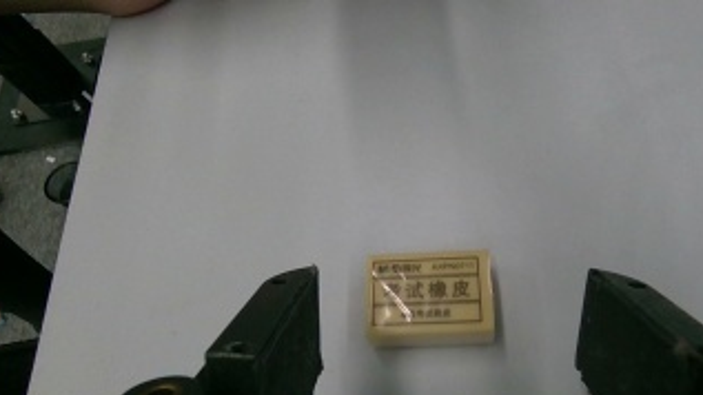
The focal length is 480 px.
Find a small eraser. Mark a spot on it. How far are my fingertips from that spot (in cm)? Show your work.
Where the fingertips would meet: at (441, 294), depth ≈ 11.2 cm
Small eraser: at (431, 300), depth ≈ 12.2 cm
Ahead = object depth - fingertip depth = 12.2 - 11.2 = 1.0 cm
Right of the fingertips ≈ -0.2 cm
Down from the fingertips ≈ 0.2 cm
Distance = √(ahead² + right² + down²) = √(1.0² + (-0.2)² + 0.2²) = 1.0 cm
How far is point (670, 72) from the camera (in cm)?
15.9
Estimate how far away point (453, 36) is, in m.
0.174
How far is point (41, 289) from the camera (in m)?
0.366
